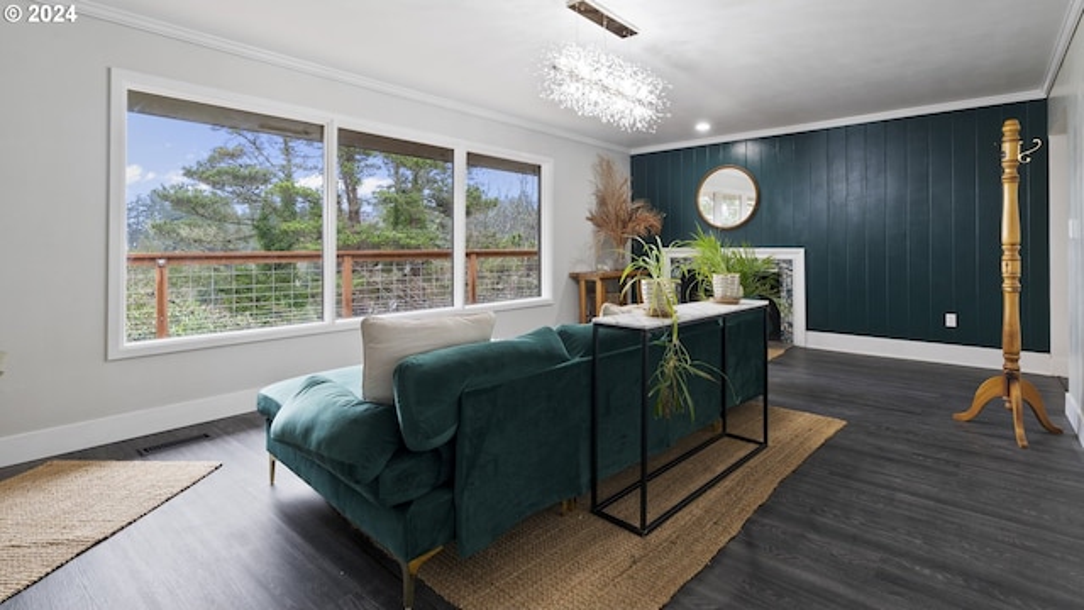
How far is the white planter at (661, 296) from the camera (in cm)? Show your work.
Endpoints: (658, 279), (658, 317)
True size ≈ 16.2 cm
Size in pixels = 317 - 279 = 38 px
Focal length ≈ 550 px
Depth = focal length · true size / size in pixels = 550 · 16.2 / 38 = 234.5 cm
